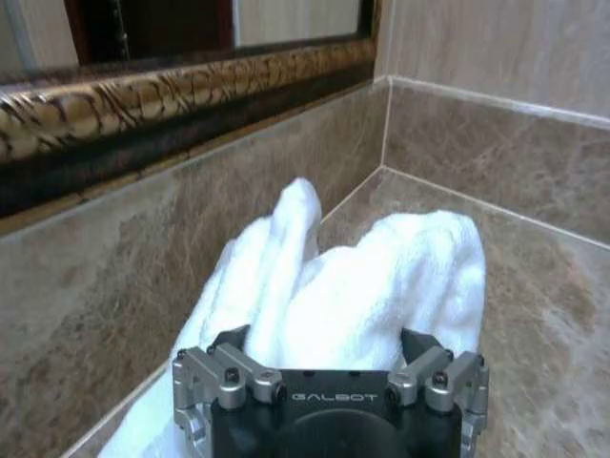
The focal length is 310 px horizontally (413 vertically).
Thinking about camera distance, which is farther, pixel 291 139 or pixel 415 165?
pixel 415 165

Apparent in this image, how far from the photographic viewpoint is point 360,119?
1.446 feet

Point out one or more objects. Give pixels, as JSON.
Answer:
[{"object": "towel", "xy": [381, 277]}]

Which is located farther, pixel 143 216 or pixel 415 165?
pixel 415 165

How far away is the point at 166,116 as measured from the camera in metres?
0.215

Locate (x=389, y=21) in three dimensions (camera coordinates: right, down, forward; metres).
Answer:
(0.130, -0.253, 0.497)

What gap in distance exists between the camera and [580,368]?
0.276 metres

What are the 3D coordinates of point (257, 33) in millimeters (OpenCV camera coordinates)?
(-101, -294, 615)

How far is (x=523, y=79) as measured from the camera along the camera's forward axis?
1.401 ft

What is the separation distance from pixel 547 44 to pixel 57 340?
22.19 inches

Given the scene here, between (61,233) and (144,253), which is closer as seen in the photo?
(61,233)

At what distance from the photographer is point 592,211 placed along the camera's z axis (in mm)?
413

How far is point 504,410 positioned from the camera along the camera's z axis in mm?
242

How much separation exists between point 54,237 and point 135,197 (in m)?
0.048

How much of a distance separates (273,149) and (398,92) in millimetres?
292

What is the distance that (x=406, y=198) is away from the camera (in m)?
0.482

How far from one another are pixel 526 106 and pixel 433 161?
0.441 ft

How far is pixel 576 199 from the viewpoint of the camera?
1.376 ft
